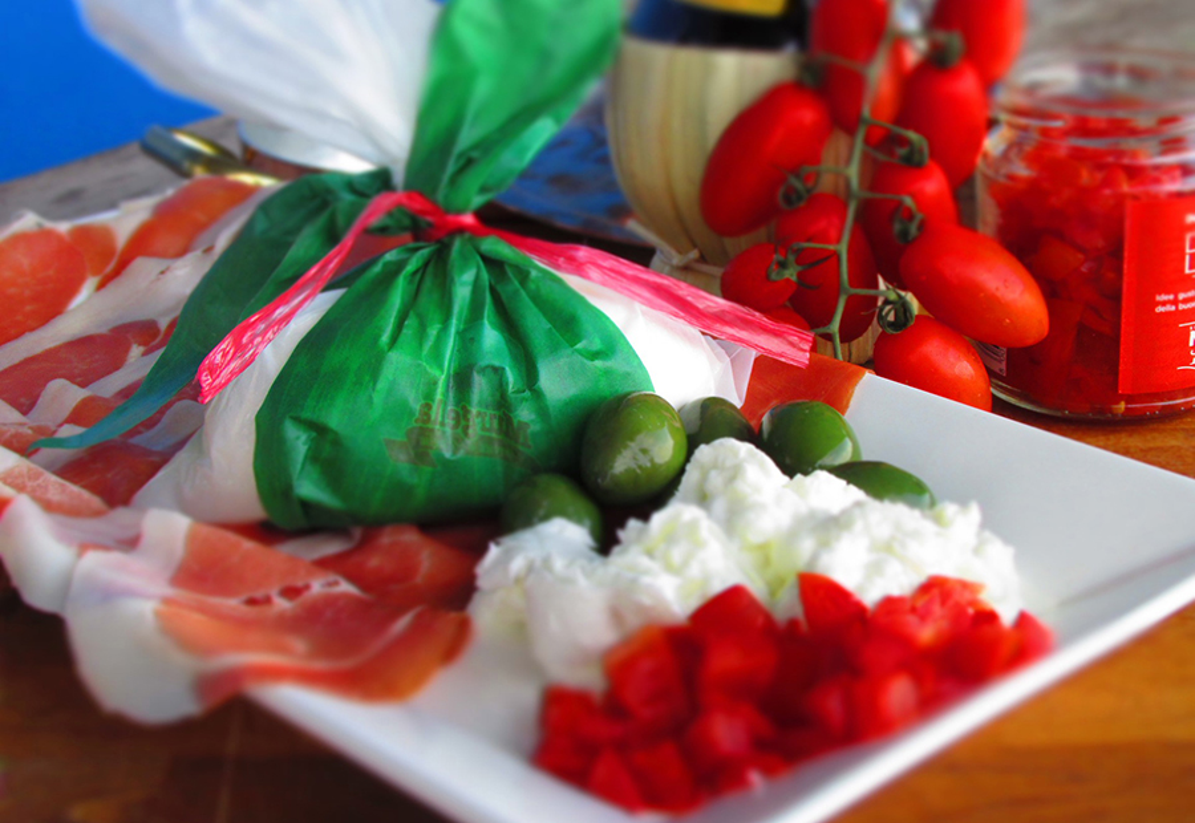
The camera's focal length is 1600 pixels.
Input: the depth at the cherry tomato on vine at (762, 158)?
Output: 37.8 centimeters
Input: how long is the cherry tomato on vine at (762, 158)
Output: 4.0 centimeters
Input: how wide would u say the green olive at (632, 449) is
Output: 2.1 centimeters
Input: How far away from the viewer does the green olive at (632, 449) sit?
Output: 33.4 centimeters
